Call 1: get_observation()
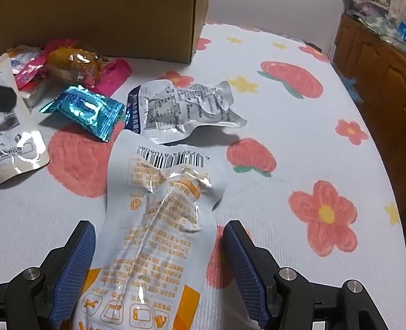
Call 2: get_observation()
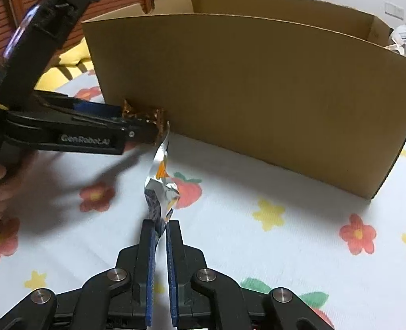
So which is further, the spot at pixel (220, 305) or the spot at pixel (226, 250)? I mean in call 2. the spot at pixel (226, 250)
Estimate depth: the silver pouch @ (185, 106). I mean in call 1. 168 millimeters
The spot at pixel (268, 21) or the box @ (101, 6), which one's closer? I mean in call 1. the box @ (101, 6)
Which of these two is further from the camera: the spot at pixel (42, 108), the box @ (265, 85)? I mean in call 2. the box @ (265, 85)
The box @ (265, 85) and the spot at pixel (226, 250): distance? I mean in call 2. 116 millimeters
